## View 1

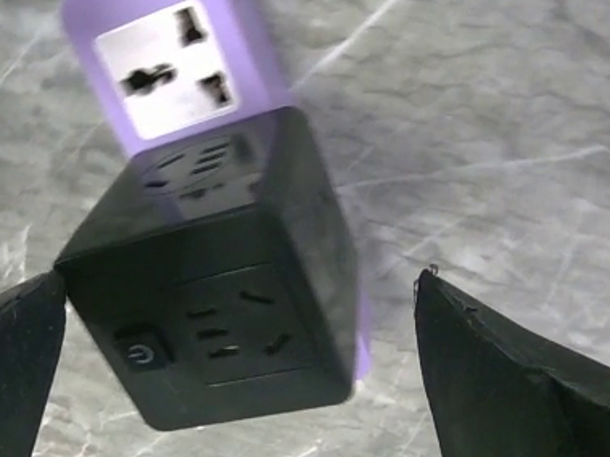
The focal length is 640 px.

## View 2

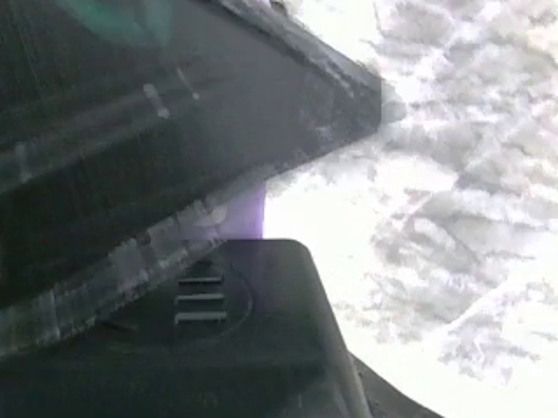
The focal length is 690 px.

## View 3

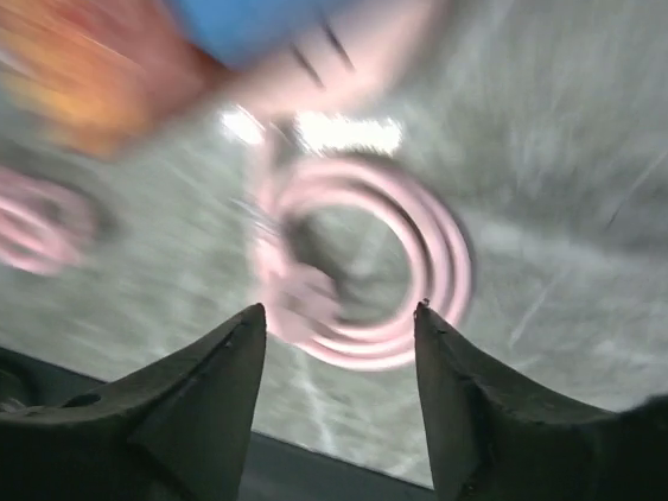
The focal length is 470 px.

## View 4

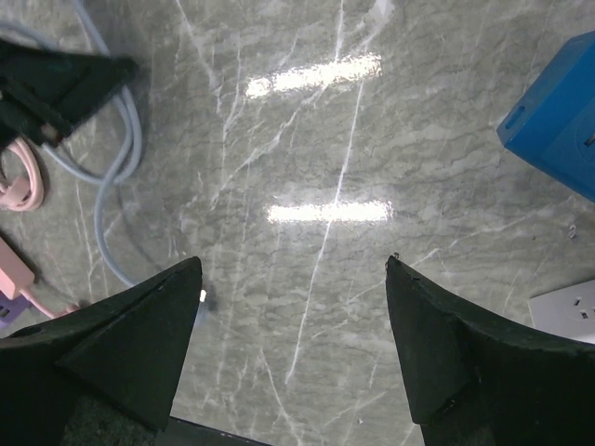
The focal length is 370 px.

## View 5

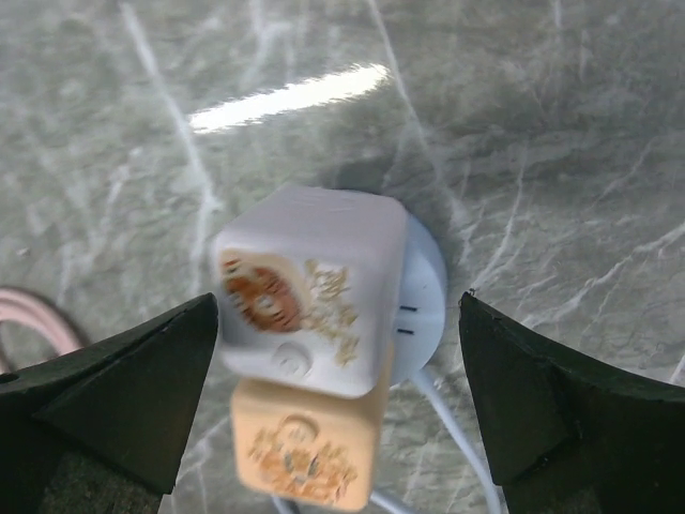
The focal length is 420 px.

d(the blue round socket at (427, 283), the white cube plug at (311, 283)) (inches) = 2.9
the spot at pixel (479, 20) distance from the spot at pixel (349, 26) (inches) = 2.1
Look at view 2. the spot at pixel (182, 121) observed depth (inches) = 4.2
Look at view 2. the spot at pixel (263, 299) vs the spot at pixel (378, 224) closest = spot at pixel (263, 299)
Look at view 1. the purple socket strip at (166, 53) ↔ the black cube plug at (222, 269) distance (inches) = 2.9
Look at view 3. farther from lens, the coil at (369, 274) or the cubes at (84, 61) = coil
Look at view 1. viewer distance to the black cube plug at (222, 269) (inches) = 5.4
